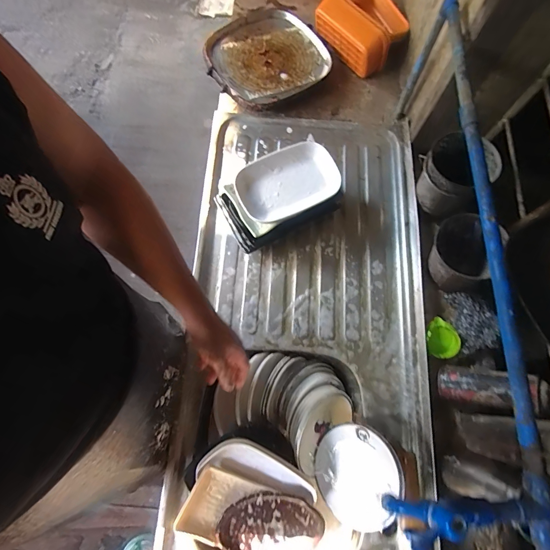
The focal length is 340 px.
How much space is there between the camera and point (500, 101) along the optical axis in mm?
715

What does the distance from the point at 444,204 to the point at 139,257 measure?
0.638 m

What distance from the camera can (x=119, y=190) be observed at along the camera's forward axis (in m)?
0.441

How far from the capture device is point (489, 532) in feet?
2.109

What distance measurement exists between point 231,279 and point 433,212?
49.1 cm

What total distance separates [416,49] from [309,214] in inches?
19.80

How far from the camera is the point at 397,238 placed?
819 millimetres

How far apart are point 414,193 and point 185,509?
0.825 meters

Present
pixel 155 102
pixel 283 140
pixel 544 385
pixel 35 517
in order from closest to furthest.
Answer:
1. pixel 35 517
2. pixel 544 385
3. pixel 283 140
4. pixel 155 102

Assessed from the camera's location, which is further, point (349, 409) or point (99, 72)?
point (99, 72)

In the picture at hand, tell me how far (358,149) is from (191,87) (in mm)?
1175

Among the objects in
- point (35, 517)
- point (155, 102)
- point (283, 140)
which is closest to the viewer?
point (35, 517)

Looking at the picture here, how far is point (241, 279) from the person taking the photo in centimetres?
77.5

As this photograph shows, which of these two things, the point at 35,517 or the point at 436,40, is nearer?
the point at 35,517

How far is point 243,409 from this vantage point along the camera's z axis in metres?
0.684

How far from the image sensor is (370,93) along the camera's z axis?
0.947 m

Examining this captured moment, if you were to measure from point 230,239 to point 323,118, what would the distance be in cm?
42.6

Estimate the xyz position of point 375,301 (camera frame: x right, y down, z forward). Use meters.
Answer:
(0.225, 0.060, 0.769)

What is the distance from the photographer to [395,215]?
83.6cm

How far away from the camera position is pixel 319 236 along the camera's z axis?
814 mm

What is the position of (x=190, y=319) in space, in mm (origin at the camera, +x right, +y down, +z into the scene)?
(-128, 68, 522)

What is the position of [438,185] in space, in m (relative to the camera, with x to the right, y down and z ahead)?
(0.344, -0.188, 0.721)
